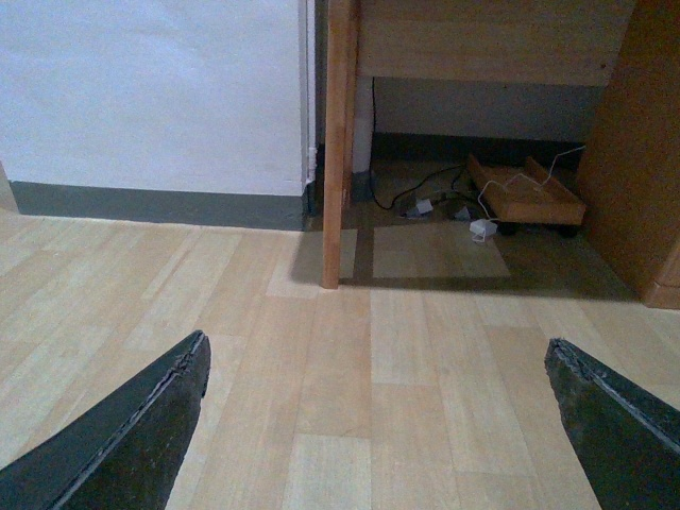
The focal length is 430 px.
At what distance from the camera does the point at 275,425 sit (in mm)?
670

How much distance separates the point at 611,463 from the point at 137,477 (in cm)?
8.7

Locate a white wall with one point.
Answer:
(148, 96)

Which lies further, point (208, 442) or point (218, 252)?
point (218, 252)

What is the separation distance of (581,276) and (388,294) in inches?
20.01

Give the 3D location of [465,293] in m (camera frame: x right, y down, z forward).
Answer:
(0.295, 0.076, 0.989)

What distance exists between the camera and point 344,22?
735 mm

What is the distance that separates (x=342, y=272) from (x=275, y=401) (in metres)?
0.416

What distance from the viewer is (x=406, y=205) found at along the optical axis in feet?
4.635

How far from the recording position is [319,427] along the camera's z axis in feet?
2.201

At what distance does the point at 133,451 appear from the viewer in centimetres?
7.0

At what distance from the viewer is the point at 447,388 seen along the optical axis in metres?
0.743

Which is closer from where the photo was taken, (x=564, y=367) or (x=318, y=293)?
(x=564, y=367)

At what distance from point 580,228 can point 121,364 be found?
1.279 meters

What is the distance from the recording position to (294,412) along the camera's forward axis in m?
0.695

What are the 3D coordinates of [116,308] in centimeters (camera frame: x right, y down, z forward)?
(-48.1, 10.3, 90.9)

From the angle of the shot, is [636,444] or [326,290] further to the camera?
[326,290]

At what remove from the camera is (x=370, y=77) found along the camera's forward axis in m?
0.960
